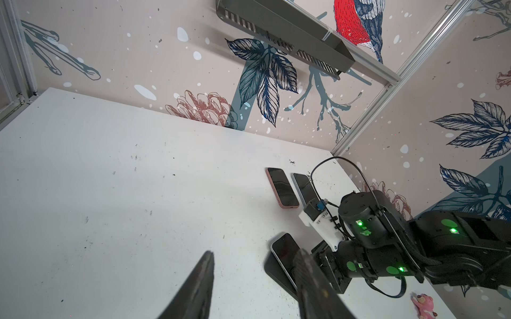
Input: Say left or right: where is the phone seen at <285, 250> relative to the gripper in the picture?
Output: Right
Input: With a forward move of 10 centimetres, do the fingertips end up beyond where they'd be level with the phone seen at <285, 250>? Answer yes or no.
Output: No
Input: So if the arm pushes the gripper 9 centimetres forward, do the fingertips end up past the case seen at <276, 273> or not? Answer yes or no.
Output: No
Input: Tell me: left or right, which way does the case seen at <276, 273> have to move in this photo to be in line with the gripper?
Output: Left
